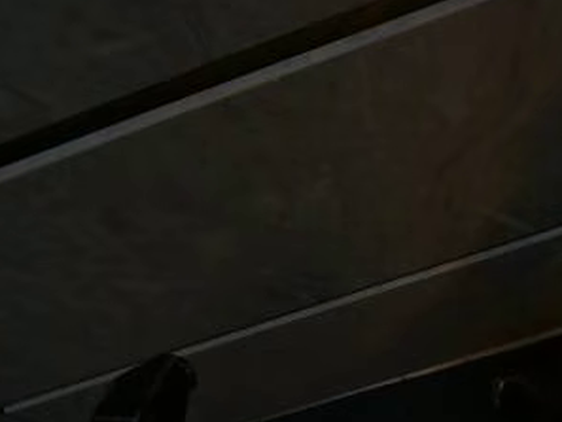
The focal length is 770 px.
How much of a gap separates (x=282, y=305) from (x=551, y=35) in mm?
248

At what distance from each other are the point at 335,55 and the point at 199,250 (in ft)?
0.491

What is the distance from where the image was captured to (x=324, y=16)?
0.279m

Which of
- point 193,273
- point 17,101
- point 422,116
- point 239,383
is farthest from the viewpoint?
point 239,383

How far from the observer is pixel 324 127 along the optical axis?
1.106 ft

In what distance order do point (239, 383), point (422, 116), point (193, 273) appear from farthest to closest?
point (239, 383) > point (193, 273) > point (422, 116)

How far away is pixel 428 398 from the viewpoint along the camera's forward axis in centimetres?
76.3

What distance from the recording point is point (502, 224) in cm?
46.5

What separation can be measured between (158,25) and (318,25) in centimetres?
5.8

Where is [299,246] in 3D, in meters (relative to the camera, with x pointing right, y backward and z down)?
(0.011, -0.428, 0.020)

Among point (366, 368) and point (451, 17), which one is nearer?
point (451, 17)

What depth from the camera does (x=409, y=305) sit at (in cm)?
55.0

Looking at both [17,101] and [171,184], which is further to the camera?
[171,184]

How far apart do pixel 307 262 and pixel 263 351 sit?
142 mm

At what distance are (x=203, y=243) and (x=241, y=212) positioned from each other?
0.032 metres

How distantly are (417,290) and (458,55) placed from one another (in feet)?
0.794

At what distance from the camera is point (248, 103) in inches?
12.17

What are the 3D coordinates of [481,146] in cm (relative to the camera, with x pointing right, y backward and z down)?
(9.9, -38.0, -3.2)

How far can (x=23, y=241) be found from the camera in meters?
0.359

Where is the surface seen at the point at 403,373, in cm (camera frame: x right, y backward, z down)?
(12.0, -73.0, 15.8)

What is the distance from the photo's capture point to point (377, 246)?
0.451m

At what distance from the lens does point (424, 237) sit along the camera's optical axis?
455 mm

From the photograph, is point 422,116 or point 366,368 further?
point 366,368
